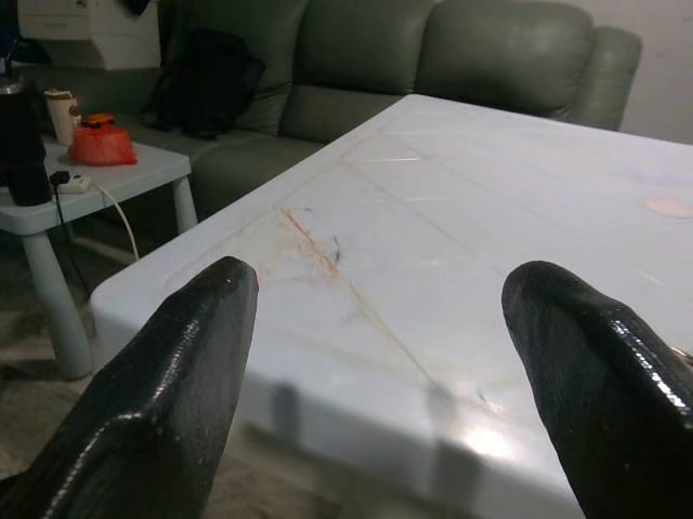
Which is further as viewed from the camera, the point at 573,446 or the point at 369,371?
the point at 369,371

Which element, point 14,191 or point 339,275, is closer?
point 339,275

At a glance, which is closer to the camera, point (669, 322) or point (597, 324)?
point (597, 324)

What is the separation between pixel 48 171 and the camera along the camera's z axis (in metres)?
1.005

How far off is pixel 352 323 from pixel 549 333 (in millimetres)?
165

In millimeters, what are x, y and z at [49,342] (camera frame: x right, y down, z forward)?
(-748, 223, 1097)

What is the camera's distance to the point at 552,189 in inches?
18.34

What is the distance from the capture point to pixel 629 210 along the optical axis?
0.435m

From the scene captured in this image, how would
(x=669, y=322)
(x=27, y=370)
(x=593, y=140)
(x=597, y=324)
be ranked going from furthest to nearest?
(x=27, y=370)
(x=593, y=140)
(x=669, y=322)
(x=597, y=324)

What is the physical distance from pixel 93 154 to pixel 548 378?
46.56 inches

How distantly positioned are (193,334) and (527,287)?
2.67 inches

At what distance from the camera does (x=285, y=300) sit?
0.255m

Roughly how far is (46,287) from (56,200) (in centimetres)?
18.1

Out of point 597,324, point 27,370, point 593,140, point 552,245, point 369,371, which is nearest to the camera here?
point 597,324

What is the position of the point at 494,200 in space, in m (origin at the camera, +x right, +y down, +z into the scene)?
(0.143, -0.052, 0.425)

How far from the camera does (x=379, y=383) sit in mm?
204

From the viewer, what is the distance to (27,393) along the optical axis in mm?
965

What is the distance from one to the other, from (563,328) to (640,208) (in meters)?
0.456

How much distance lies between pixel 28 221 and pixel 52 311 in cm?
20.0

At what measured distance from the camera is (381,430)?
181 millimetres

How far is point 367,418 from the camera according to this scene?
18.5 centimetres

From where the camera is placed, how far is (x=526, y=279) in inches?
3.73

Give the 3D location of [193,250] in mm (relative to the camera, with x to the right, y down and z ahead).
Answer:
(-103, -2, 294)
